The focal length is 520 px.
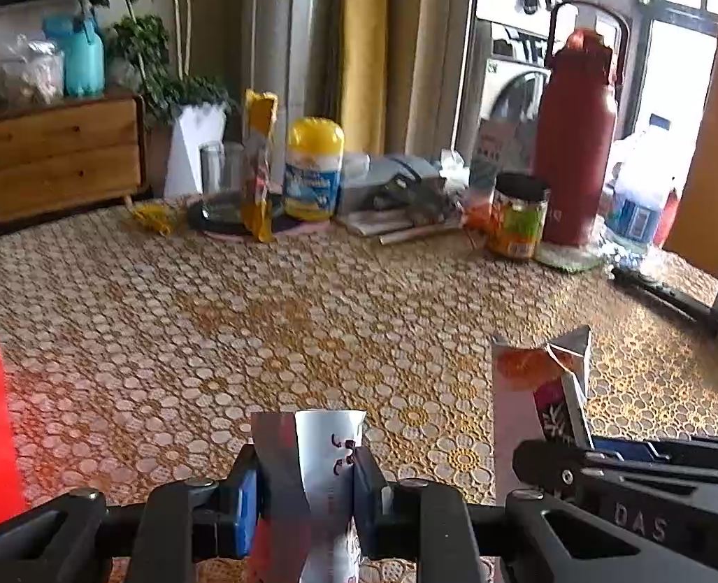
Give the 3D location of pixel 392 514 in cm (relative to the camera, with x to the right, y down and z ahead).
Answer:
(0.7, 4.3, 9.5)

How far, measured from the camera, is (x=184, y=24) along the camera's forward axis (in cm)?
150.5

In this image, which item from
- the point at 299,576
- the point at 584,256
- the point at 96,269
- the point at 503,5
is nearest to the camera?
the point at 299,576

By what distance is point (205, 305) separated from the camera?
40.9cm

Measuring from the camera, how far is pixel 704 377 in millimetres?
396

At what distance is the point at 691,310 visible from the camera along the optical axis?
0.48m

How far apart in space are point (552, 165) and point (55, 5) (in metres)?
1.65

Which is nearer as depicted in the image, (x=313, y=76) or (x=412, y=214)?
(x=412, y=214)

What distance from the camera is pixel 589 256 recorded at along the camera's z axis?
58.8 centimetres

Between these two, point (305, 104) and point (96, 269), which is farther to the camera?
point (305, 104)

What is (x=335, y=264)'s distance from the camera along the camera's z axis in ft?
1.63

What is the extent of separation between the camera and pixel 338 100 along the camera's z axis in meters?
1.60

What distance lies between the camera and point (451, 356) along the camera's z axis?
0.38 metres

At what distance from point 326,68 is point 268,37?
8.46 inches

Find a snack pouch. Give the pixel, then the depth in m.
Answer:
(307, 498), 0.116 m

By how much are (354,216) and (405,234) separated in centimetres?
6.2

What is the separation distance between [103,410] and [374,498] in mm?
254

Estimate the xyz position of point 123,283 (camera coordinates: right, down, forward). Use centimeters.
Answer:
(-20.5, -0.9, 42.7)
